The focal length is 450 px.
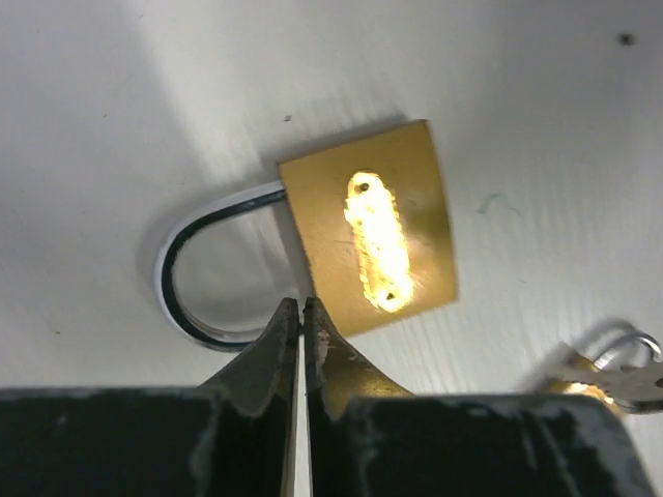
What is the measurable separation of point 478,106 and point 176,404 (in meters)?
0.152

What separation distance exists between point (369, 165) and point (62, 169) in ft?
0.308

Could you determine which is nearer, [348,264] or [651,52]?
[348,264]

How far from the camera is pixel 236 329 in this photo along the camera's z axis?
0.529ft

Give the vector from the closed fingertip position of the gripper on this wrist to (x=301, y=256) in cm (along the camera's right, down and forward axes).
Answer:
(-0.1, -1.6, 1.0)

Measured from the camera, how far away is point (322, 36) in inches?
5.44

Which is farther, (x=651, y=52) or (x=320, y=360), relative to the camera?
(x=651, y=52)

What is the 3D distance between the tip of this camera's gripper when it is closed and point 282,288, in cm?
1.5

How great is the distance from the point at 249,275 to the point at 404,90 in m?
0.082

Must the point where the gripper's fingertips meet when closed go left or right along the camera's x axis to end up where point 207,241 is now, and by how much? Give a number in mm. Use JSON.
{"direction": "left", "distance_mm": 32}

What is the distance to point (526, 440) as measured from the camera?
1.26 inches

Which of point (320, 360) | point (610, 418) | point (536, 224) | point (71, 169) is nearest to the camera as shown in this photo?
point (610, 418)

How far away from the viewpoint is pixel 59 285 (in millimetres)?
142

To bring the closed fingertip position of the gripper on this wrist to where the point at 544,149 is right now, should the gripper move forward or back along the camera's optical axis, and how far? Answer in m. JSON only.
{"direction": "forward", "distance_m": 0.019}

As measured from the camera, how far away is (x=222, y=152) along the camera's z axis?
14.1 centimetres

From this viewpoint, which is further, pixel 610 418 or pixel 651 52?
pixel 651 52

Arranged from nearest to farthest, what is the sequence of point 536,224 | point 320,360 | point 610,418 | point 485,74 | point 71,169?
point 610,418
point 320,360
point 71,169
point 485,74
point 536,224

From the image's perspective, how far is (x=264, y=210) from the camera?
0.493 ft

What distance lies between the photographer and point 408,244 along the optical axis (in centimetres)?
14.9

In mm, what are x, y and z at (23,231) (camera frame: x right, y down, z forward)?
(-97, -5, 134)

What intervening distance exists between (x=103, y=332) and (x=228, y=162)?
0.241 feet

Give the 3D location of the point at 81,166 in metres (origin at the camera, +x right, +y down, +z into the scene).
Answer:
(-0.077, -0.025, 0.133)

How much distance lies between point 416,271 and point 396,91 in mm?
60

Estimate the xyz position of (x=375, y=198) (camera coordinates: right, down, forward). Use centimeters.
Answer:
(1.4, -1.6, 14.2)

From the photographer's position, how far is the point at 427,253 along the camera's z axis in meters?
0.151

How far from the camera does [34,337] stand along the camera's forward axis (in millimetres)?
145

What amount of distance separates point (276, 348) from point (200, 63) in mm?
89
